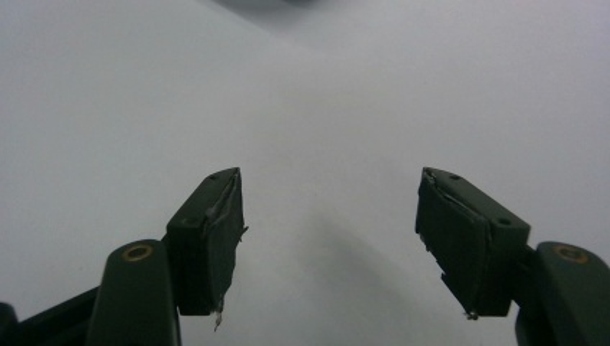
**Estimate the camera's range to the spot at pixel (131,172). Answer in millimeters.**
It's about 152 mm away.

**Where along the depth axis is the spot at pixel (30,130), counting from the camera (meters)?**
Depth: 0.160 m.

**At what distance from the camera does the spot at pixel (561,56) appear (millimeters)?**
The spot at pixel (561,56) sits about 211 mm away.

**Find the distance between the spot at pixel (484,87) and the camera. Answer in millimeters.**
The camera is 193 mm from the spot at pixel (484,87).

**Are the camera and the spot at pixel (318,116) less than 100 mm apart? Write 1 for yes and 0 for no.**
0

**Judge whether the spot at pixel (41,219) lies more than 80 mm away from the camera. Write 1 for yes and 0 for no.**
1

